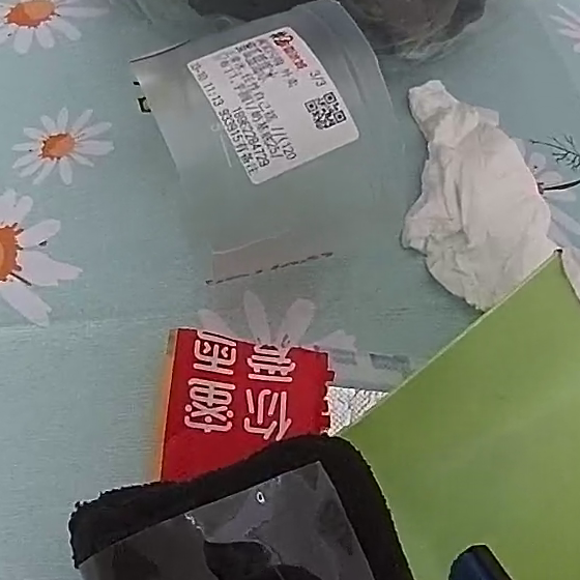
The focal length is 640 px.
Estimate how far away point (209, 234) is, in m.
0.158
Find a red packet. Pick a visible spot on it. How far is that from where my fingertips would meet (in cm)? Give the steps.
Where the fingertips would meet: at (215, 548), depth ≈ 13.1 cm
Red packet: at (237, 397), depth ≈ 18.1 cm
Ahead = object depth - fingertip depth = 18.1 - 13.1 = 5.0 cm
Right of the fingertips ≈ 0.6 cm
Down from the fingertips ≈ -3.0 cm
Distance = √(ahead² + right² + down²) = √(5.0² + 0.6² + (-3.0)²) = 5.9 cm
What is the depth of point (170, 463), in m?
0.171
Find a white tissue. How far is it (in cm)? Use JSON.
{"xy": [479, 220], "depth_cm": 20.1}
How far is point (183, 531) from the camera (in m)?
0.117
